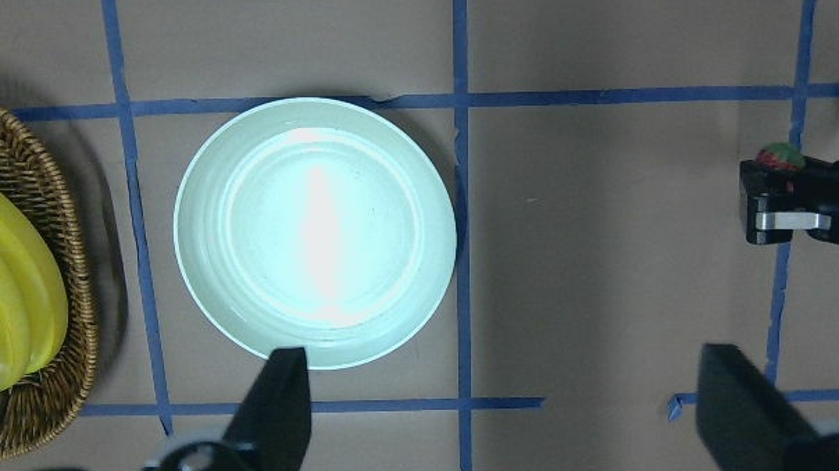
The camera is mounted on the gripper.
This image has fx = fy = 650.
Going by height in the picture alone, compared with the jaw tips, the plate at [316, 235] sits higher.
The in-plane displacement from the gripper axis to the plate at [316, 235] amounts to 12.0 cm to the left and 4.7 cm down.
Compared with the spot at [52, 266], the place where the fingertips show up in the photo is lower.
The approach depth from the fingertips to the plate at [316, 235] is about 30.7 cm.
